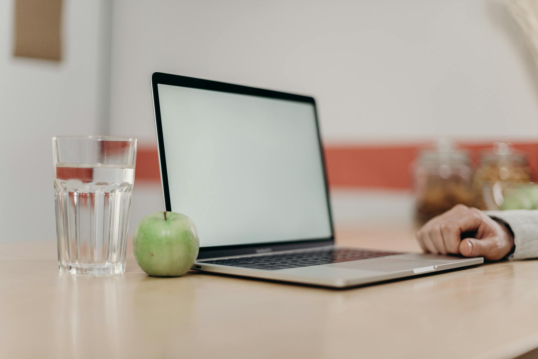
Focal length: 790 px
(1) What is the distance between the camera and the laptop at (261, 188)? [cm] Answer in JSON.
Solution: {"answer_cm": 103.0}
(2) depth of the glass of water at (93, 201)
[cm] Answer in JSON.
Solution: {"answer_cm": 83.9}
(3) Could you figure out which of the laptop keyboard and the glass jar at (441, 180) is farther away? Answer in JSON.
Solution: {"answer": "glass jar"}
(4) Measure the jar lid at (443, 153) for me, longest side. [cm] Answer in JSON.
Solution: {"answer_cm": 8.8}
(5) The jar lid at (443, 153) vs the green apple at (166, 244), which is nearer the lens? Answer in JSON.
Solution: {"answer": "green apple"}
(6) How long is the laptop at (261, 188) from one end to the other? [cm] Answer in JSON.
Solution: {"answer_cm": 37.1}
